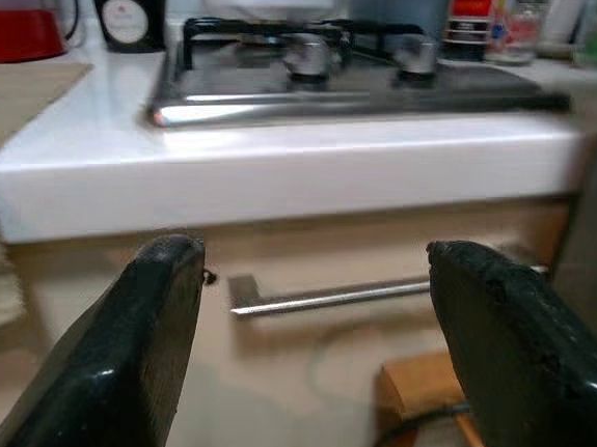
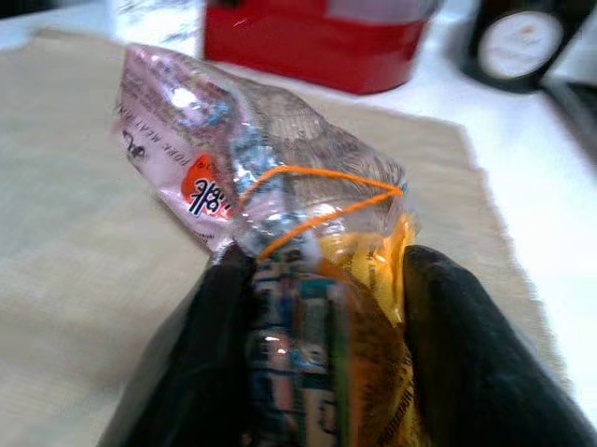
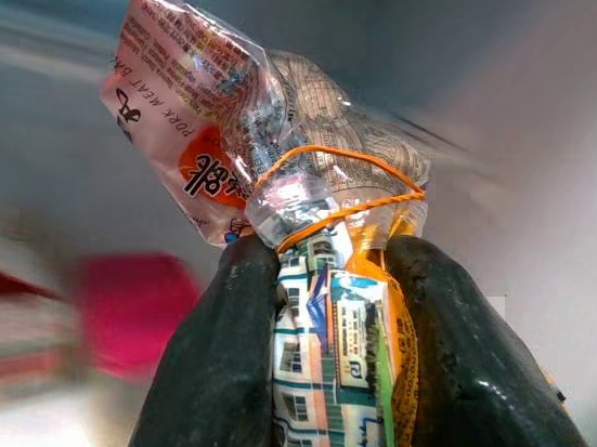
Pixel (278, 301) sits 2.9 in from the camera.
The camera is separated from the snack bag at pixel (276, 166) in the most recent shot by 3.4 in.
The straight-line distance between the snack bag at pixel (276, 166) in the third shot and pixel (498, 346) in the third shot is 2.0 in.
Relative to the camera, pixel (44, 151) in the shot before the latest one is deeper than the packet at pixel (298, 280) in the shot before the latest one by 3.6 in.
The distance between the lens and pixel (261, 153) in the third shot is 3.5 in.
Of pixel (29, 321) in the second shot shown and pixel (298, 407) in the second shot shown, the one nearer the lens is pixel (298, 407) in the second shot shown.
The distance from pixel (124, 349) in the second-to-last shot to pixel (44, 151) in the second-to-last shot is 4.5 in.
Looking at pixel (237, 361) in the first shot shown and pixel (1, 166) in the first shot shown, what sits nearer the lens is pixel (1, 166) in the first shot shown.
